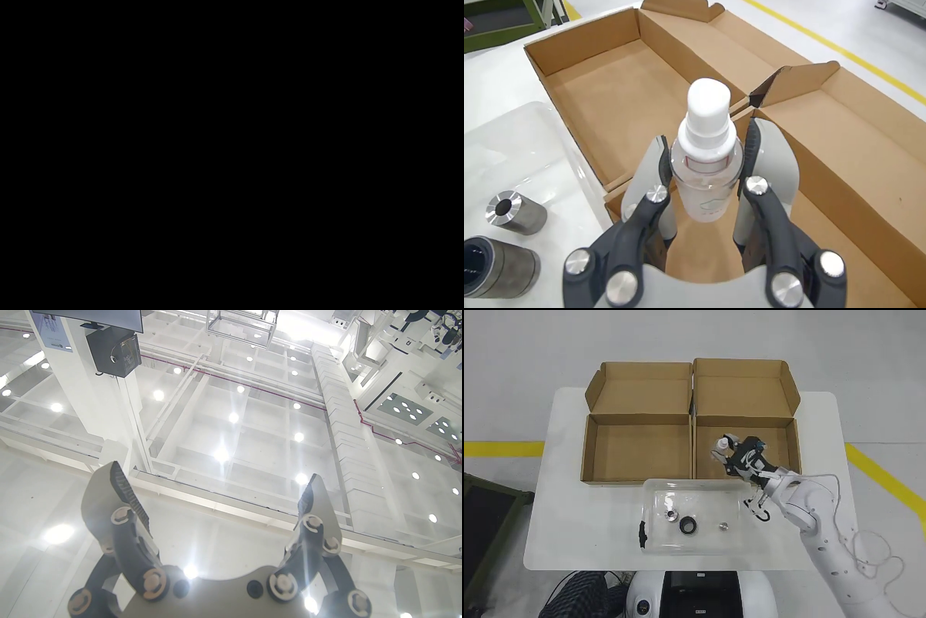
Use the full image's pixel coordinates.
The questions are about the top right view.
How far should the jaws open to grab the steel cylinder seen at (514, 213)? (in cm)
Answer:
Best guess: 4.1 cm.
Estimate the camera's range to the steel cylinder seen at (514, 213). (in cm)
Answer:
Estimated at 21.9 cm.
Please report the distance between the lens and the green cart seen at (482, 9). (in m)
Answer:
It's roughly 0.878 m from the lens.
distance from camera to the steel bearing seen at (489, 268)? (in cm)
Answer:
The steel bearing seen at (489, 268) sits about 17.3 cm away.
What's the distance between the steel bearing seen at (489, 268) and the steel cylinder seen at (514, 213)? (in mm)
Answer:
Estimated: 59 mm.
